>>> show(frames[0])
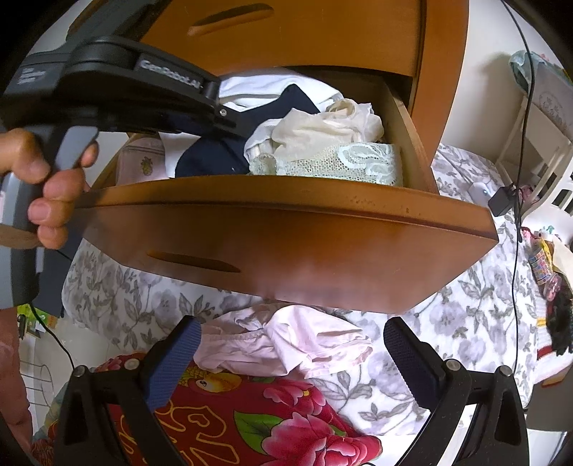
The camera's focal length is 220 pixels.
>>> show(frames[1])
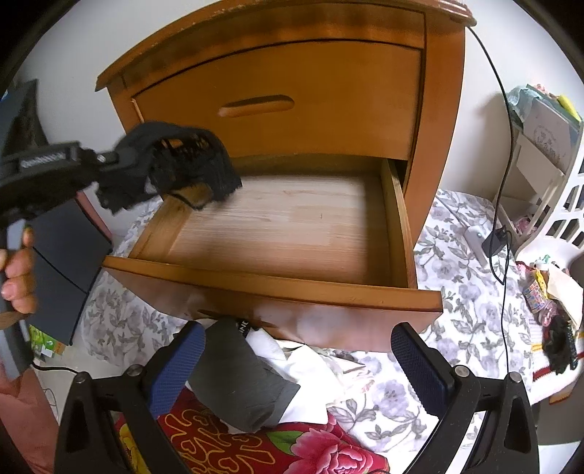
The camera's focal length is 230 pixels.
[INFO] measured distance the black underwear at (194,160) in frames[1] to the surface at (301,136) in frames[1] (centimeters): 13.6
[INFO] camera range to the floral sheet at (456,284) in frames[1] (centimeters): 40.6
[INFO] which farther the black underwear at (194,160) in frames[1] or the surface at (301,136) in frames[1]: surface at (301,136) in frames[1]
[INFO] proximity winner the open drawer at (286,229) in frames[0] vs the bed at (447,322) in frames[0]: open drawer
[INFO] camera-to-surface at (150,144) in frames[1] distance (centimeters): 14.5
